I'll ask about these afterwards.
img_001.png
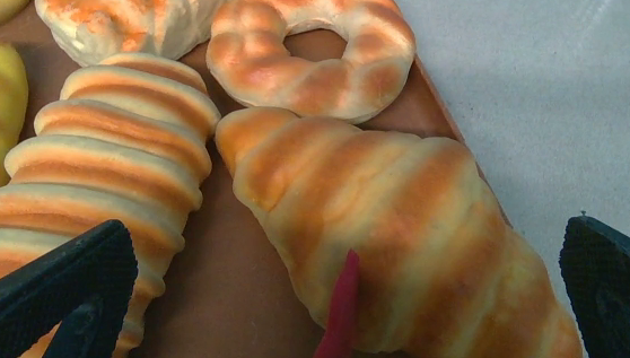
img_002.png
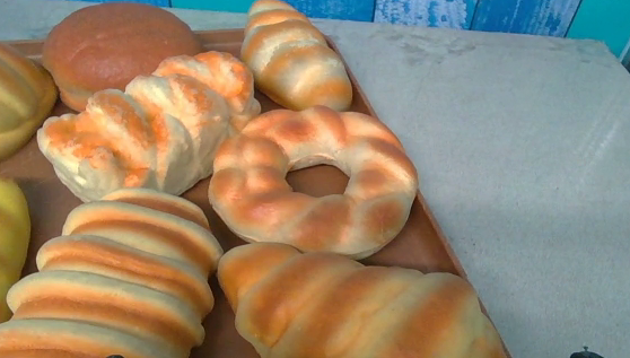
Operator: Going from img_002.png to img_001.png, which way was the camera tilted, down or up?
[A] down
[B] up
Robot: A
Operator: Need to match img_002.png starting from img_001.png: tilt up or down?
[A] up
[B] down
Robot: A
